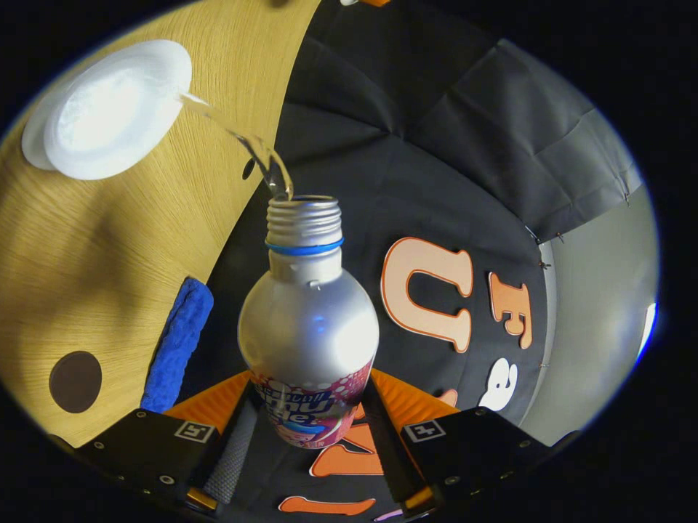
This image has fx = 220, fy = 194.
Tell me how far into the scene pixel 270,240 sits, measured from the camera. [mm]
78
Tell me how far it is between pixel 350,296 and pixel 379,163. [mm]
481
Find the depth of pixel 274,394. [mm]
80
how far apart pixel 270,240 and pixel 402,324
[mm]
456
Between pixel 402,324 and pixel 350,296, which is nearer the lens?
pixel 350,296
Range to pixel 379,163 (mm)?
469
